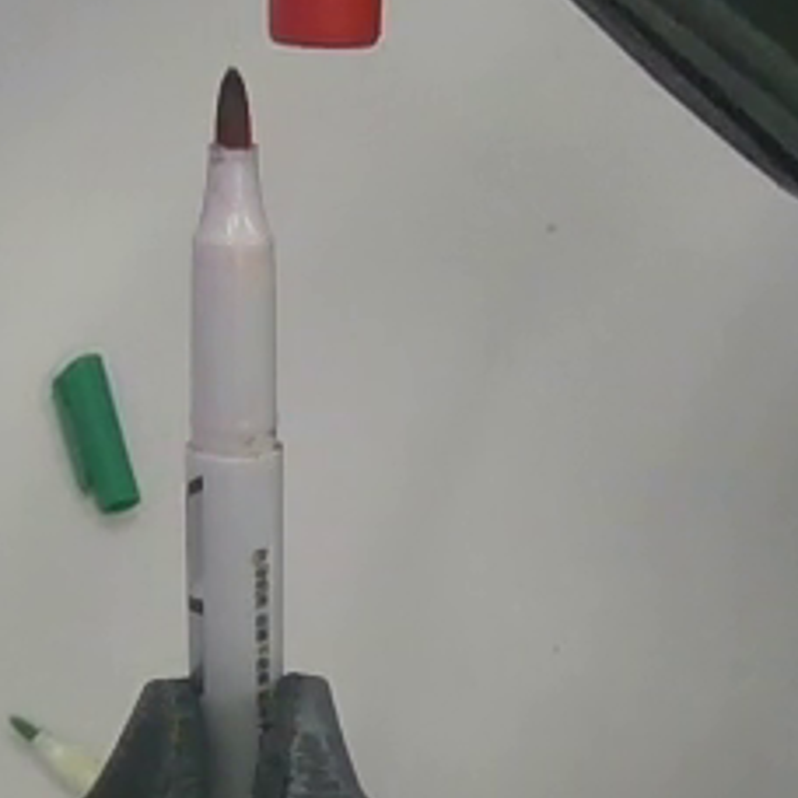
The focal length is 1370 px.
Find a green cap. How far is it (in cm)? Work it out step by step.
Pixel: (78, 390)
Edge pixels: (73, 362), (114, 514)
Span in pixels = √((114 − 73)² + (514 − 362)²) = 157 px
Actual span ≈ 4.2 cm
Distance = focal length × actual span ÷ span in pixels = 1370 × 4.2 ÷ 157 = 36.6 cm
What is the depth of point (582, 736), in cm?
39.1
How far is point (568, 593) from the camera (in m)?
0.411
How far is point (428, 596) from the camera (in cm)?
38.7
